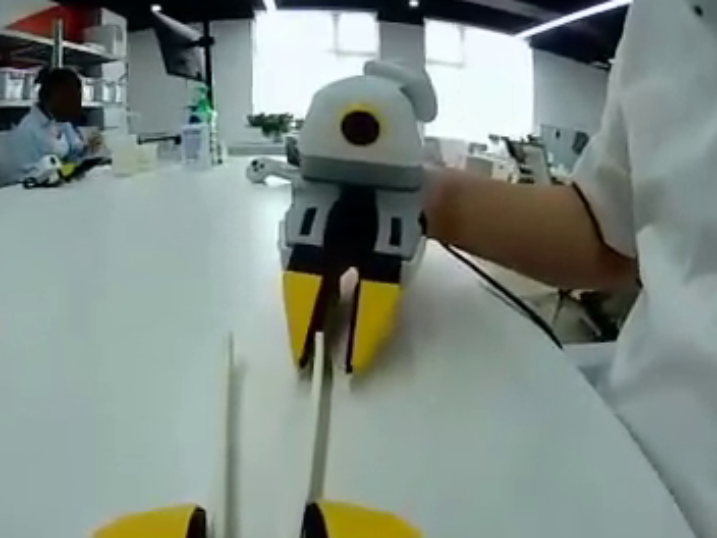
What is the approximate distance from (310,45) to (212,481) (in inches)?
236.78

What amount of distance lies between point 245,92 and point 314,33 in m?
1.286

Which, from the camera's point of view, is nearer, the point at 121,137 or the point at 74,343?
the point at 74,343

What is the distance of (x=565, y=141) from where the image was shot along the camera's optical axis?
220.70 inches

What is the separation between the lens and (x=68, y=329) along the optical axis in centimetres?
21.8

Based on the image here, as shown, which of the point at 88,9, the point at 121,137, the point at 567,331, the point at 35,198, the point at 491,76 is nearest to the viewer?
the point at 35,198

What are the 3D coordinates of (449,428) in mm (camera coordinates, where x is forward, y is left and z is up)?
(174, -42, -67)

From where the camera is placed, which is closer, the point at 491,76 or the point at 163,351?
the point at 163,351

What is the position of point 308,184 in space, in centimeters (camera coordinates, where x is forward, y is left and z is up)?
(25.6, 2.9, 5.1)

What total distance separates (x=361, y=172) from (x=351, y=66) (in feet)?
19.140

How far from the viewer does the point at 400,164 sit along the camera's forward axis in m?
0.230

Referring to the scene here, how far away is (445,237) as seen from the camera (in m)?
0.349

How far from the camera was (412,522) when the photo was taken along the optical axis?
0.124m

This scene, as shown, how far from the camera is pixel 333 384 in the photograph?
7.86 inches

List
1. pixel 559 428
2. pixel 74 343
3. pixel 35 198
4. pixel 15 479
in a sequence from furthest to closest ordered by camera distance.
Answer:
pixel 35 198, pixel 74 343, pixel 559 428, pixel 15 479

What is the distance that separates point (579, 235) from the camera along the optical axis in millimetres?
343

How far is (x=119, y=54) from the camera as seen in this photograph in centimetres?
377.2

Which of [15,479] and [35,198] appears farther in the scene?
[35,198]

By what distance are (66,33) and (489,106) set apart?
5368 millimetres

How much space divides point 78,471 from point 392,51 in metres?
6.218

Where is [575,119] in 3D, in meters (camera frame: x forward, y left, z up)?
(5.806, -3.480, 2.330)

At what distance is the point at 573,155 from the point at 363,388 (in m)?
6.522

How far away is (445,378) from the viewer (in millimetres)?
214
